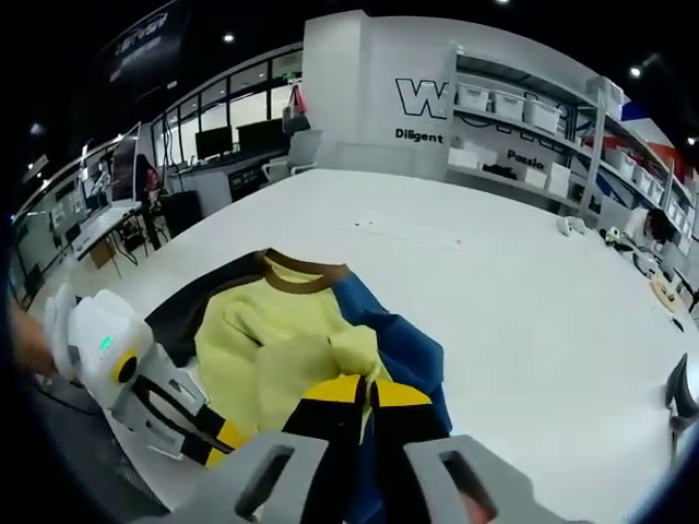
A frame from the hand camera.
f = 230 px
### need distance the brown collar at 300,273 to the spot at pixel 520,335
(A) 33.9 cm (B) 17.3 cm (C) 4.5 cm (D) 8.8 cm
A

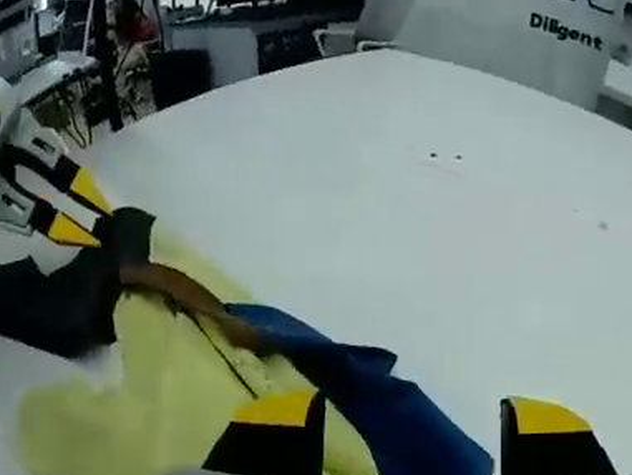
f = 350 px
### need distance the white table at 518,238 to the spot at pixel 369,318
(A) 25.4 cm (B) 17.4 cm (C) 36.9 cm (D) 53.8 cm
B

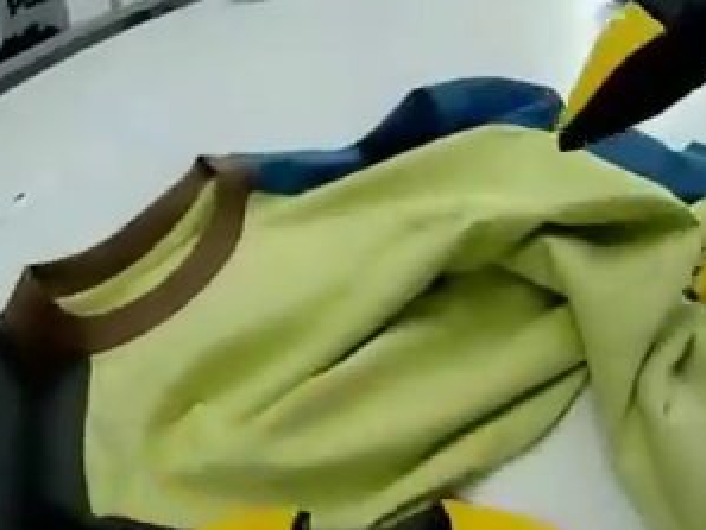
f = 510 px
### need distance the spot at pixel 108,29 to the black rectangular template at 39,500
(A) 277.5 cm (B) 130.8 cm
A

